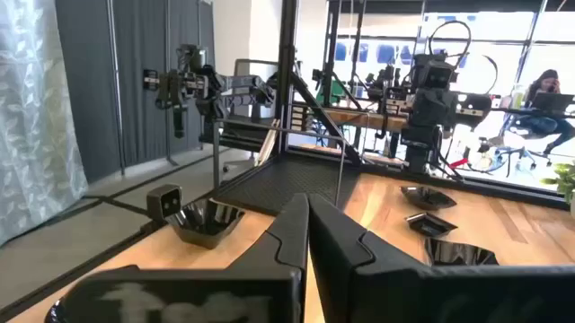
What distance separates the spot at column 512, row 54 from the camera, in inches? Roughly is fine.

136 inches

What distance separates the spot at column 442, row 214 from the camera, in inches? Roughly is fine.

22 inches

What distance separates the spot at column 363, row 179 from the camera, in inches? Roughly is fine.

28 inches

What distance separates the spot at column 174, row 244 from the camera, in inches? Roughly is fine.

16 inches

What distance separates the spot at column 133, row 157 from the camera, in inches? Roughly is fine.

97 inches

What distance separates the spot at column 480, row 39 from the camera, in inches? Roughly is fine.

138 inches

